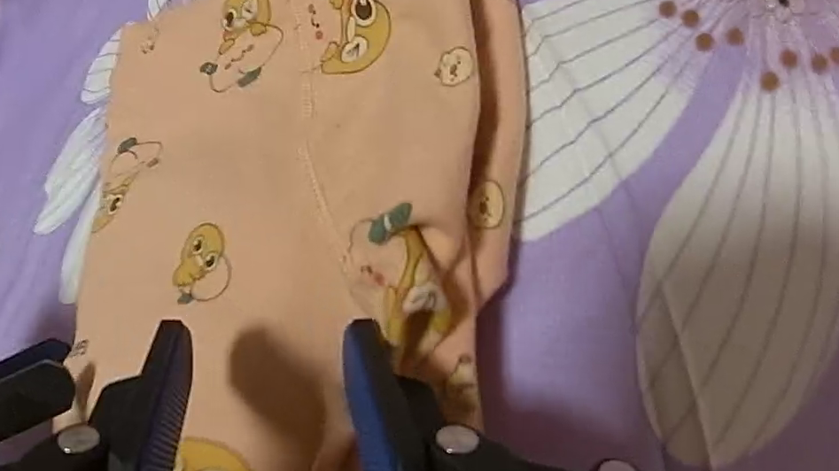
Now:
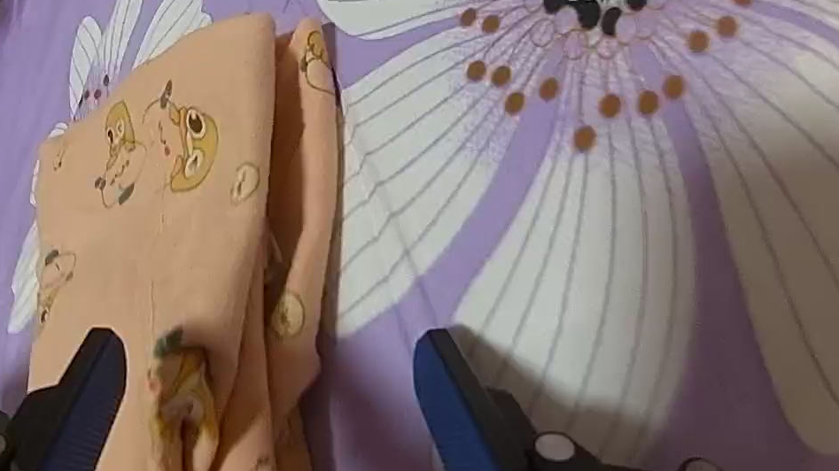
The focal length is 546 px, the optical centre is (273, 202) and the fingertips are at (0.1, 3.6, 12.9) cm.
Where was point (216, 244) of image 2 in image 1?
[425, 124]
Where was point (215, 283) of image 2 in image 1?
[437, 160]
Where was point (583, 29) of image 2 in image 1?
out of view
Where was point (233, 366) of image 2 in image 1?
[454, 250]
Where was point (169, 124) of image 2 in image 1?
[327, 7]
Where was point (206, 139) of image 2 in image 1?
[375, 27]
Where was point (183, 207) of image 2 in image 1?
[347, 90]
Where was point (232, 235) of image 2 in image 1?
[455, 115]
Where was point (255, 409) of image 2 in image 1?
[462, 302]
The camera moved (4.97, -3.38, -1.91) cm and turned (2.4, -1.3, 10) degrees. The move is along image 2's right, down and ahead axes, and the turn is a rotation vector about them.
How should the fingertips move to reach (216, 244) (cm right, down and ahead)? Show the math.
Same point in image 1: (425, 124)
Lens distortion: small
Corrected for the turn = (425, 124) rotated by (-2.4, 1.3, -10) degrees = (423, 120)
Disparity in x = 423 − 216 = 207 px
Pixels from centre = 423 − 273 = 150 px
Depth = (focal length × move right − pixels from centre × move ahead) / disparity = (546 × 4.97 − 150 × (-1.91)) / 207 = (2713.62 − (-286.5)) / 207 = 3000.12 / 207 = 14.5 cm
Right of the camera = (x − centre x) × depth / focal length = (216 − 273) × 14.5 / 546 = -1.5 cm
Down from the camera = (y − centre y) × depth / focal length = (244 − 202) × 14.5 / 546 = 1.1 cm
From the fingertips = (right, down, depth) − fingertips = (-1.5, 1.1, 14.5) − (0.1, 3.6, 12.9) = (-1.6, -2.5, 1.6) cm
Between the fingers? no
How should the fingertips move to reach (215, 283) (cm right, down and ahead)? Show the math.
Same point in image 1: (437, 160)
Lens distortion: small
Corrected for the turn = (437, 160) rotated by (-2.4, 1.3, -10) degrees = (442, 154)
Disparity in x = 442 − 215 = 227 px
Pixels from centre = 442 − 273 = 169 px
Depth = (focal length × move right − pixels from centre × move ahead) / disparity = (546 × 4.97 − 169 × (-1.91)) / 227 = (2713.62 − (-322.79)) / 227 = 3036.41 / 227 = 13.4 cm
Right of the camera = (x − centre x) × depth / focal length = (215 − 273) × 13.4 / 546 = -1.4 cm
Down from the camera = (y − centre y) × depth / focal length = (283 − 202) × 13.4 / 546 = 2.0 cm
From the fingertips = (right, down, depth) − fingertips = (-1.4, 2.0, 13.4) − (0.1, 3.6, 12.9) = (-1.5, -1.6, 0.5) cm
Between the fingers? maybe
